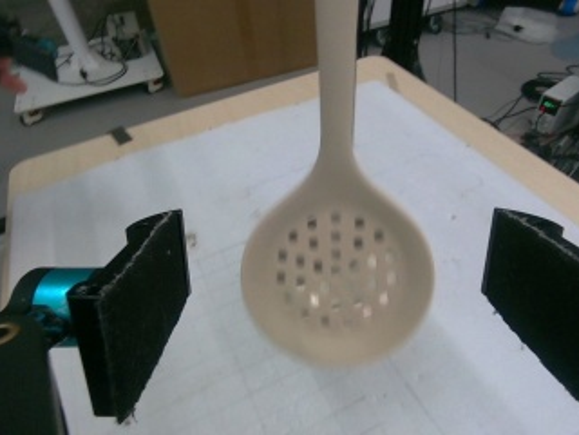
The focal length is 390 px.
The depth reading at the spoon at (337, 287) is 208 millimeters.
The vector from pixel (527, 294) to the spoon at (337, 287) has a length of 132 millimeters.
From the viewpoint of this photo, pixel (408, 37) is 1315 millimeters away.
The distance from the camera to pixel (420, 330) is 306 millimeters.
